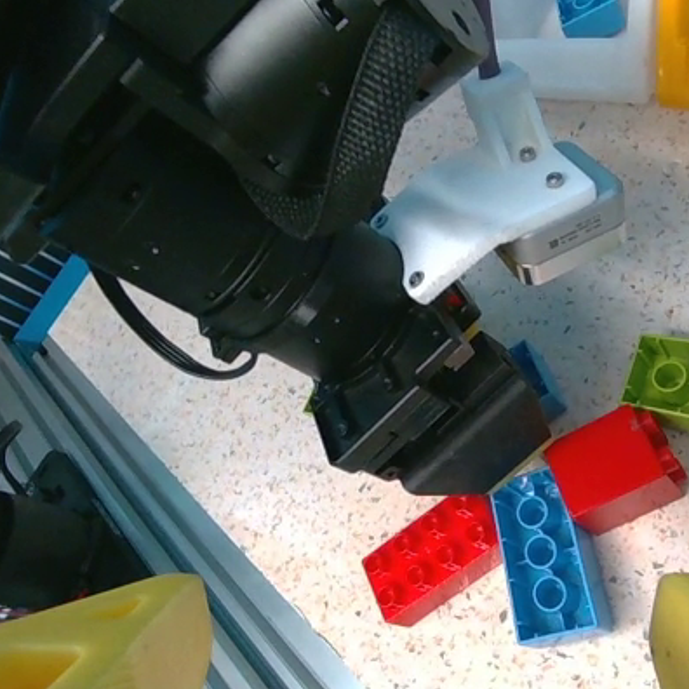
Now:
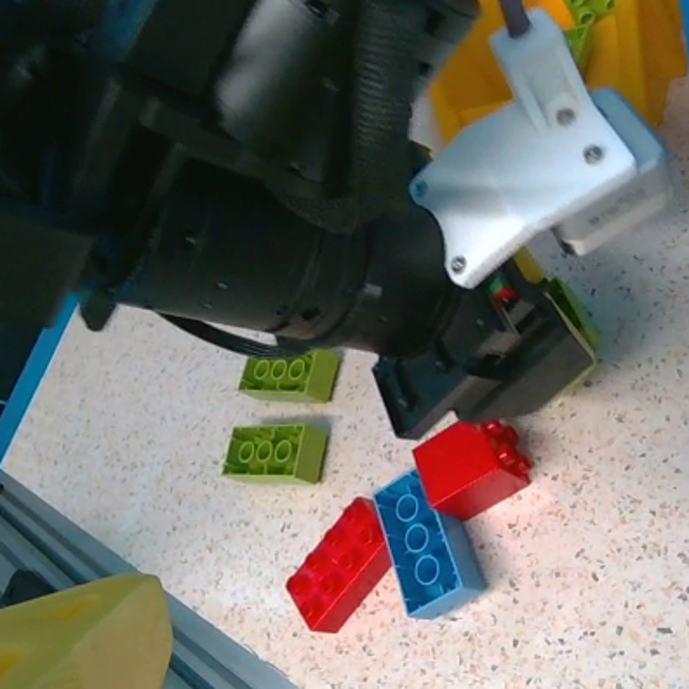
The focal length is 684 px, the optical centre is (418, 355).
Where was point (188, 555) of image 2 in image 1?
[244, 487]
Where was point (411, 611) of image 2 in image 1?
[523, 638]
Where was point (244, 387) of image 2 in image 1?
hidden
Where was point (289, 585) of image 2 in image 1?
[368, 562]
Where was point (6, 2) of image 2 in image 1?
moved
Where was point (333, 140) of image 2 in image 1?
moved
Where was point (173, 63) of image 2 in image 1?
moved
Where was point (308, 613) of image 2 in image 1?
[388, 602]
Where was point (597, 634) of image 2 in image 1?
out of view
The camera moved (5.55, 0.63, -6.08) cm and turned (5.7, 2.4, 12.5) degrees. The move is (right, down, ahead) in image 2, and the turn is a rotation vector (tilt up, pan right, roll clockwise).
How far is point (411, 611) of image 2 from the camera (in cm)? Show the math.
In image 1: (523, 638)
Lens distortion: small
Without the rotation = (523, 638) rotated by (-5.7, -2.4, -12.5) degrees = (567, 690)
Shift in x = 567 - 411 = 156 px
Pixels from centre = 567 - 418 = 149 px
Depth = (focal length * move right - pixels from centre * move ahead) / shift = (684 * 5.55 - 149 * (-6.08)) / 156 = (3796.2 - (-905.92)) / 156 = 4702.12 / 156 = 30.1 cm
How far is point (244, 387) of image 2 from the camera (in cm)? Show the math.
In image 1: hidden, so can't triangulate
Estimated depth: about 43.4 cm
